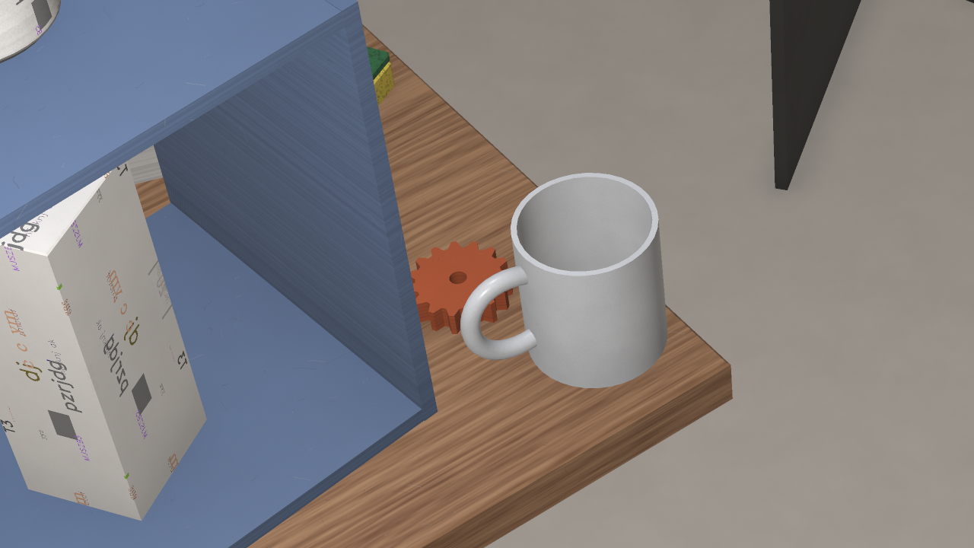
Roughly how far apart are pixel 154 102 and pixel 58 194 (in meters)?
0.058

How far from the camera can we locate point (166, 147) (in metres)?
1.202

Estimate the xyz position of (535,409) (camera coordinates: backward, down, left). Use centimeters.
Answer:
(-111.8, 6.9, -2.4)

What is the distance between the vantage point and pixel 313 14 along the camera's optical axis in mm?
937

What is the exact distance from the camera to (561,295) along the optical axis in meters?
1.080

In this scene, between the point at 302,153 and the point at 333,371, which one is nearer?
the point at 302,153

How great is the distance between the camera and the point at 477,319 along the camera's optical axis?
42.93 inches

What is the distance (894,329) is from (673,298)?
0.233 meters

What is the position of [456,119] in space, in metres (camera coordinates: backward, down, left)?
(-1.283, -0.089, 0.018)

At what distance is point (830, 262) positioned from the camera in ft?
7.715

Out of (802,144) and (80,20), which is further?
(802,144)

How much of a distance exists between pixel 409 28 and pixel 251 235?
1567 mm

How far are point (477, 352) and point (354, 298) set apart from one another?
0.220ft

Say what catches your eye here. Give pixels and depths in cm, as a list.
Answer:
- gear (455, 284): 116.8 cm

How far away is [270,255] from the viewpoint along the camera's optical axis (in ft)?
3.826

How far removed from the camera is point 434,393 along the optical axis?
3.658ft

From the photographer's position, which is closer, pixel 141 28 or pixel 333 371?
pixel 141 28

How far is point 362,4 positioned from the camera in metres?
2.757
